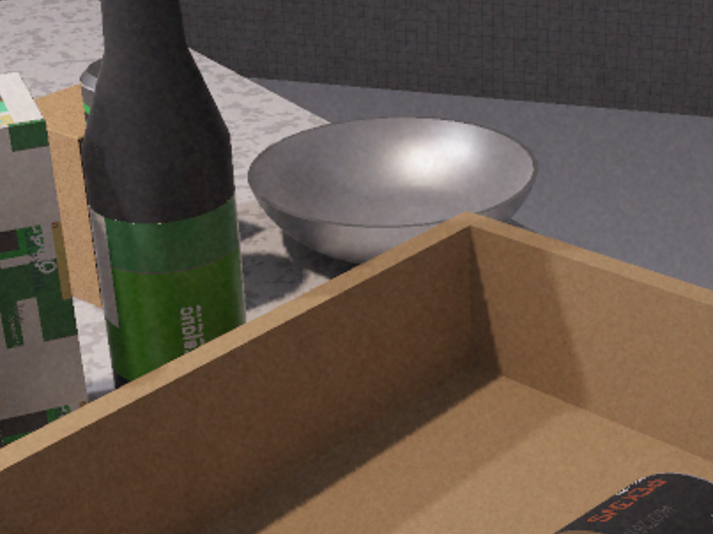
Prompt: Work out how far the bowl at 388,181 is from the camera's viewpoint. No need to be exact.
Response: The distance from the camera to the bowl at 388,181 is 839 mm.

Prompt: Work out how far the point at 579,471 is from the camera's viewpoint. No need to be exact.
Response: The distance from the camera to the point at 579,471 is 577 mm.

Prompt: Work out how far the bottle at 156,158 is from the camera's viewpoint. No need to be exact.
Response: The distance from the camera to the bottle at 156,158 is 535 mm.

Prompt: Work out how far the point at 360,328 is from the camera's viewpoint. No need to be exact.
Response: The distance from the camera to the point at 360,328 is 589 mm.

